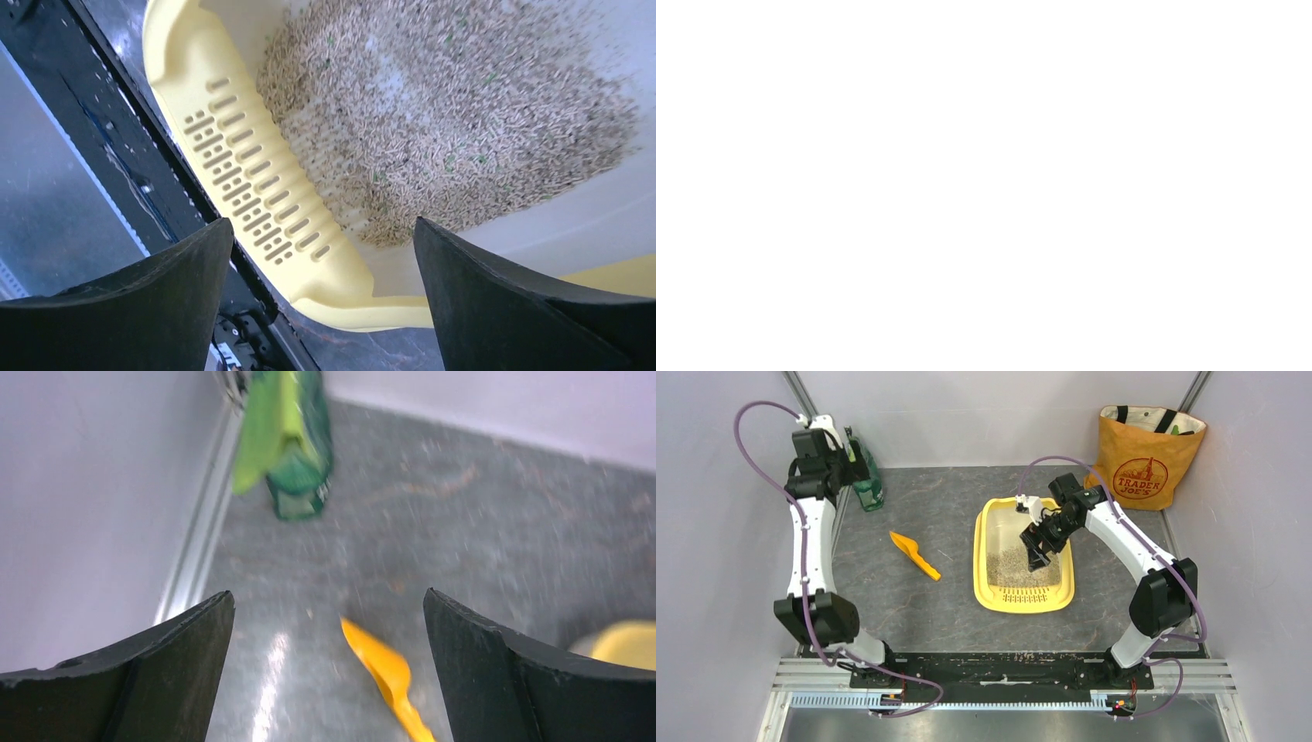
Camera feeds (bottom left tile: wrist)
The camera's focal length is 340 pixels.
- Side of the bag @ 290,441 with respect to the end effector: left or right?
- left
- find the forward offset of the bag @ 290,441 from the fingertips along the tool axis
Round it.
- 0.17m
